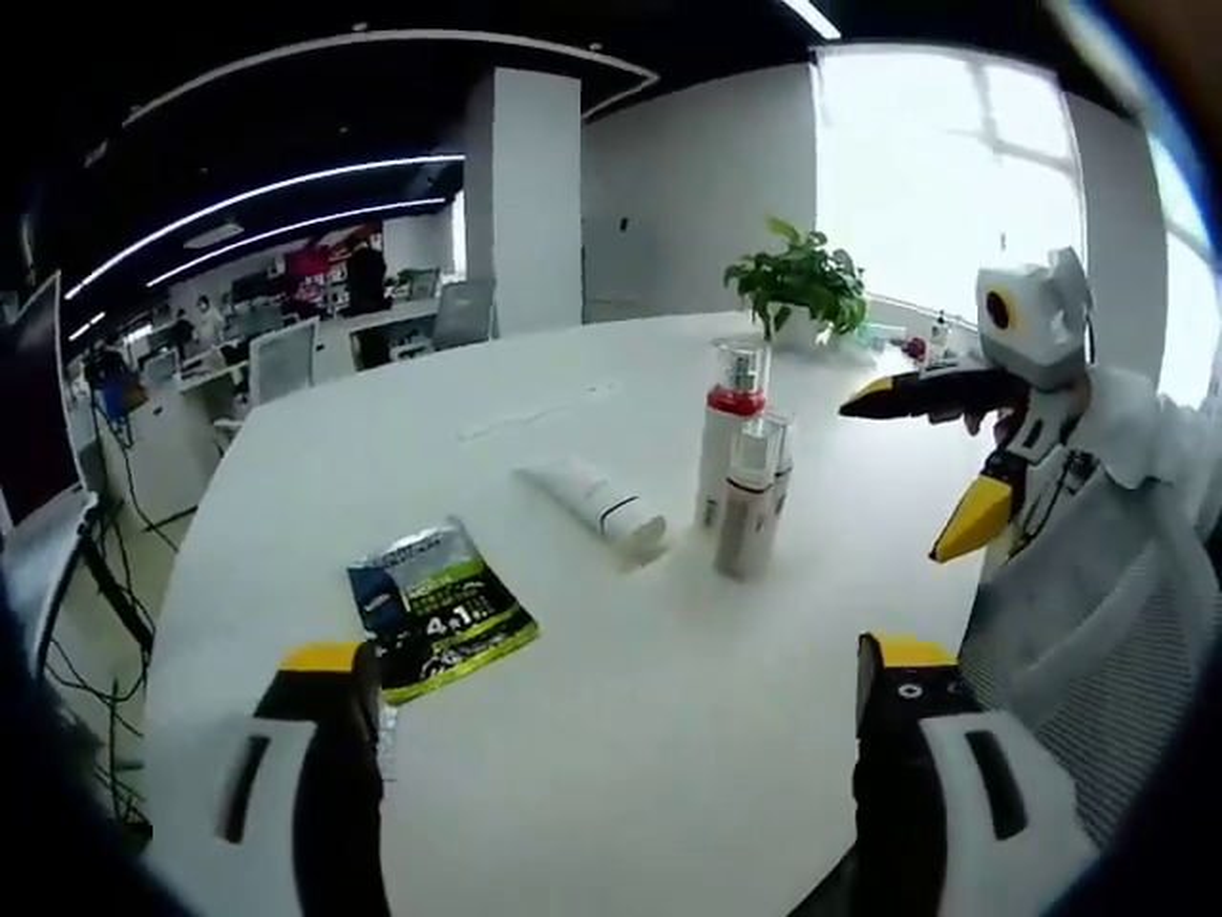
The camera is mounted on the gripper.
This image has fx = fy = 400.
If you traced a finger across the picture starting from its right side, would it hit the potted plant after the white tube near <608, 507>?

No

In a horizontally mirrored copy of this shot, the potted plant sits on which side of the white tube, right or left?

Left

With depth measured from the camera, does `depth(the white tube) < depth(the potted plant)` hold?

Yes

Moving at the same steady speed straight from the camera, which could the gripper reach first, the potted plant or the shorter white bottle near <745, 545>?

The shorter white bottle

